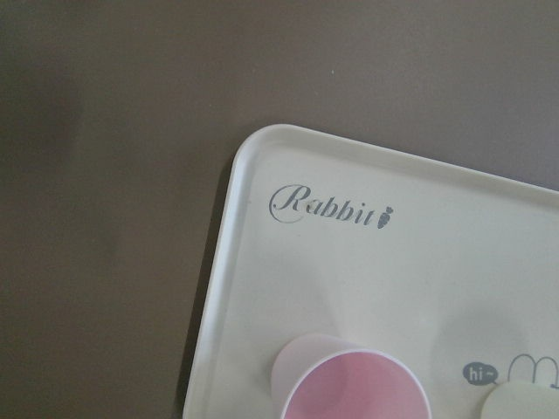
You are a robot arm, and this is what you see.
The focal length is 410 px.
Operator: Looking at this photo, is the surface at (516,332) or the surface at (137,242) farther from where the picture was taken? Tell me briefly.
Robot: Probably the surface at (516,332).
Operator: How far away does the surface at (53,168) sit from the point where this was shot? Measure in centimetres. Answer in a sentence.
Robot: The depth is 25.2 centimeters.
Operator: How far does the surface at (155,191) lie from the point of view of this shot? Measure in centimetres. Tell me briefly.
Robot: Roughly 26.2 centimeters from the viewpoint.
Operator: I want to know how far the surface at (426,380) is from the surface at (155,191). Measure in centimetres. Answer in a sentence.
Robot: The distance is about 22.7 centimeters.
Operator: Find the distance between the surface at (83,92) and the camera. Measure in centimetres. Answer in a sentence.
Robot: It's about 25.8 centimeters away.
